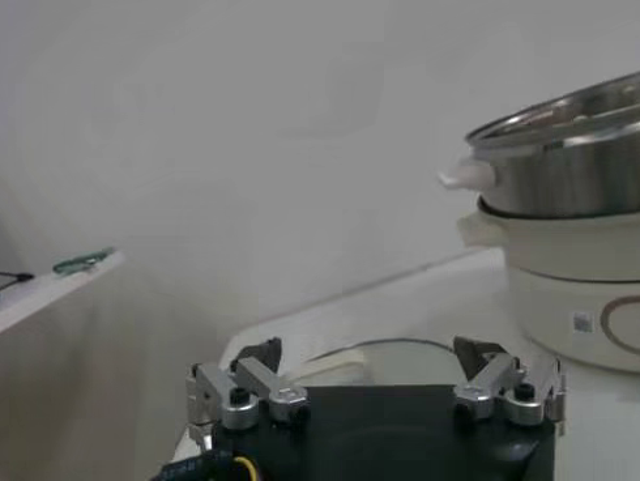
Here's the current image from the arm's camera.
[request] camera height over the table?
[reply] approx. 10.5 inches
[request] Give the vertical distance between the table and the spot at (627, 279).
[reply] approx. 3.7 inches
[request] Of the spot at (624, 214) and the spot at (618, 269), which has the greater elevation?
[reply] the spot at (624, 214)
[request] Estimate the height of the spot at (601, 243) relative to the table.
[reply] approx. 4.9 inches
